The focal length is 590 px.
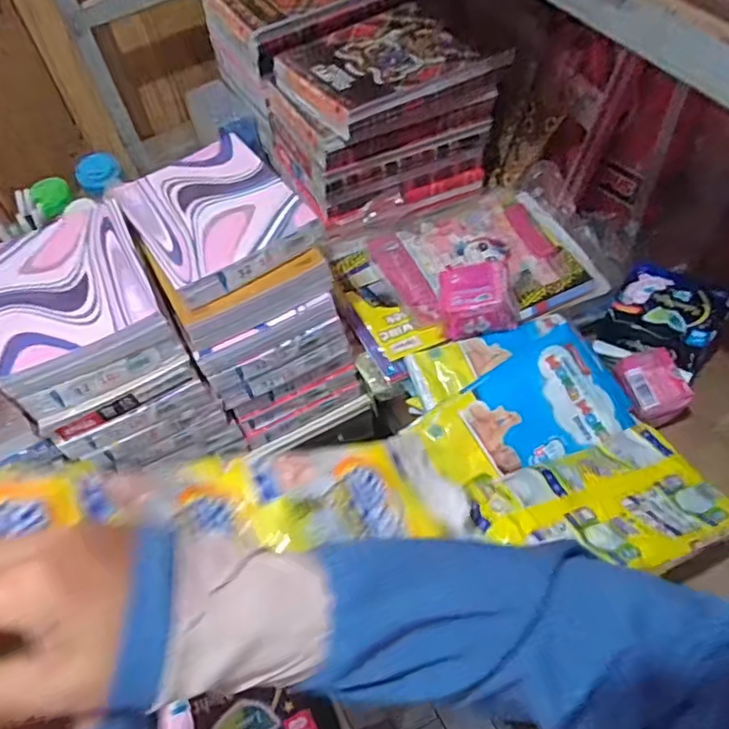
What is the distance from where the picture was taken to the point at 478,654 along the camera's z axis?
0.25m

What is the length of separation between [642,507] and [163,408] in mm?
478

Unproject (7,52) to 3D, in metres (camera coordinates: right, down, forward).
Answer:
(-0.537, -0.459, 0.918)

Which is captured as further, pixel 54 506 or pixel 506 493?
pixel 506 493

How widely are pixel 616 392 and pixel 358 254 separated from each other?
0.37 m

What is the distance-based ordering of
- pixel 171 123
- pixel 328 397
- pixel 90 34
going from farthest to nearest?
pixel 171 123
pixel 90 34
pixel 328 397

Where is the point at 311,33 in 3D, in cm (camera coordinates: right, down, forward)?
(-7.3, -43.0, 83.0)

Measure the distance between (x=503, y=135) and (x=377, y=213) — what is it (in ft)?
0.74

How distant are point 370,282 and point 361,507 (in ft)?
1.44

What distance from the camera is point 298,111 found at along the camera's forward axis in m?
0.80

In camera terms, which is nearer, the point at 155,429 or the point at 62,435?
the point at 62,435

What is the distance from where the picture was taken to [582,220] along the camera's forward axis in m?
0.91

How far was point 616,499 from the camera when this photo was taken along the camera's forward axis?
0.53 meters

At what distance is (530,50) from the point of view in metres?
0.82

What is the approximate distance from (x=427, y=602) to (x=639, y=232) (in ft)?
2.52

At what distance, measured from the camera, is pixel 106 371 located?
22.38 inches

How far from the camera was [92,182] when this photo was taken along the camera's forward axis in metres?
0.95

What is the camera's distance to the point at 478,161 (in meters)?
0.87

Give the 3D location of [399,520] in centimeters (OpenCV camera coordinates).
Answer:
(2.5, 11.6, 42.4)

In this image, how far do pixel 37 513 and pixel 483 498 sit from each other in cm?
34.4

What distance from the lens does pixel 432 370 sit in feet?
2.26

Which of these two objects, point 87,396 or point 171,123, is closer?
point 87,396

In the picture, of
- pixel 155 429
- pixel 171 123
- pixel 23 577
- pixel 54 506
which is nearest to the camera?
pixel 23 577
